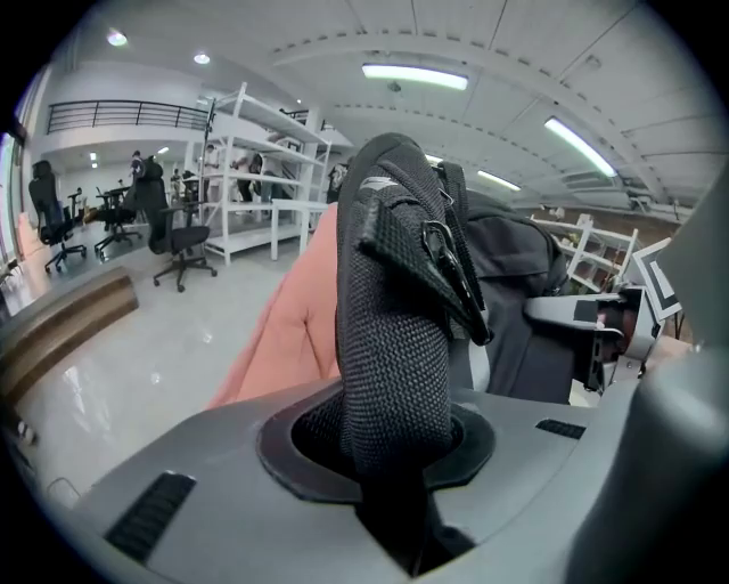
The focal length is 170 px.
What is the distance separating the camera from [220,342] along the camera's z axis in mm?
894

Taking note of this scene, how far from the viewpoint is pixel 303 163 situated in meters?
2.662

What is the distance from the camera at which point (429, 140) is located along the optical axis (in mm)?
3267

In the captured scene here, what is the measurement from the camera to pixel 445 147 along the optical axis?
336.1 centimetres

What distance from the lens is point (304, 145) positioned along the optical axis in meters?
2.560

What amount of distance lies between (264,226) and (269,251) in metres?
0.792

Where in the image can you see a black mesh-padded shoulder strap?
(392, 332)

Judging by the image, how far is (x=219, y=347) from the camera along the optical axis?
86.7 centimetres

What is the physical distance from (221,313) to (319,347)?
1.287m

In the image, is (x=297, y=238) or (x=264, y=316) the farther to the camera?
(x=297, y=238)

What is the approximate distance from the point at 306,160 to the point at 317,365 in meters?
3.097

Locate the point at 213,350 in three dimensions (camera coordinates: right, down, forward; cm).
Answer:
(-96.3, 36.8, 82.9)

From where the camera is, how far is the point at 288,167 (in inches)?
109.02

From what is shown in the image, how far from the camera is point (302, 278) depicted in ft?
1.179

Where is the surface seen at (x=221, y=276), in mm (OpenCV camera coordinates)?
(-1513, -155, 1459)

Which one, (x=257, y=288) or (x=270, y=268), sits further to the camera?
(x=270, y=268)

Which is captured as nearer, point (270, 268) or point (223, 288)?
point (223, 288)

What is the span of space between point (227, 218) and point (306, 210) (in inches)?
36.33
